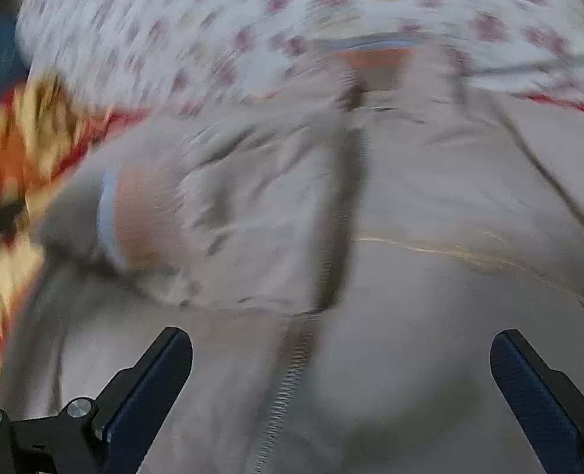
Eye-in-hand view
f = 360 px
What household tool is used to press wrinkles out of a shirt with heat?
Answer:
A clothes iron
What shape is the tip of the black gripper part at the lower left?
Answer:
Rounded, like an oval
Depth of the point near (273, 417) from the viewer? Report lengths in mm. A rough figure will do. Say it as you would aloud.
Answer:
One hundred thirty-eight millimetres.
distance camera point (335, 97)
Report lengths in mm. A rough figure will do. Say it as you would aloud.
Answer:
Two hundred ninety-two millimetres.
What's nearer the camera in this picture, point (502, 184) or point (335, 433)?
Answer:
Point (335, 433).
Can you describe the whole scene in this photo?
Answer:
A large, wrinkled grey fabric item with seams and a fold fills most of the view. Behind it is a pale cloth with a reddish pattern, and some orange patterned material shows at the left. Parts of a black gripper are visible along the bottom.
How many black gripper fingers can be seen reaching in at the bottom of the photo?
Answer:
There are two black gripper fingers.
